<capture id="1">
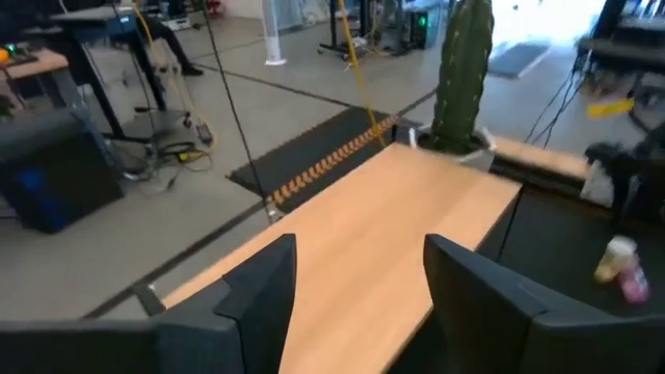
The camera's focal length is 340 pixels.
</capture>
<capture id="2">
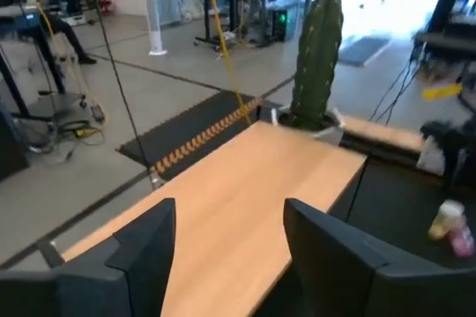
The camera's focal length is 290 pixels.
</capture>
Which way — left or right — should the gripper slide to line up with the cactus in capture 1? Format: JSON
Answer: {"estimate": "right"}
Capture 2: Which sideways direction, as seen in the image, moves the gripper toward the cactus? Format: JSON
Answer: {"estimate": "right"}
